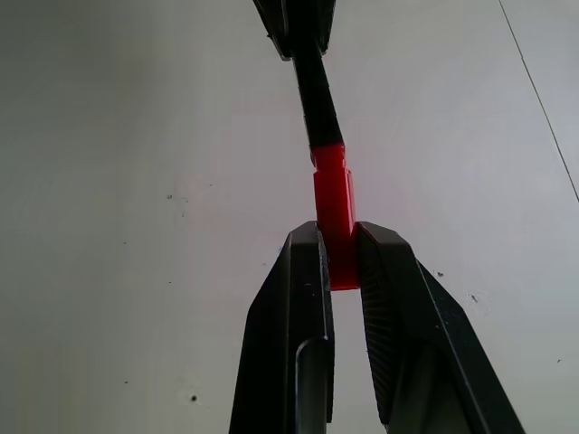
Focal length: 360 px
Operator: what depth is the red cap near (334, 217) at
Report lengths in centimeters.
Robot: 9.5 cm
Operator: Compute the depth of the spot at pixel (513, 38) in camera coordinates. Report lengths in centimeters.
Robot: 29.7 cm
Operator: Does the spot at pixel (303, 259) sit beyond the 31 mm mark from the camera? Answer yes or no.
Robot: yes
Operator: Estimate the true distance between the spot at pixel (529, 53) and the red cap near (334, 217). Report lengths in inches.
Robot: 11.8 in
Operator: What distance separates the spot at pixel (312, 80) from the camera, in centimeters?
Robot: 10.9 cm
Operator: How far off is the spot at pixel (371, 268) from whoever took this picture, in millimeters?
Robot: 81 mm
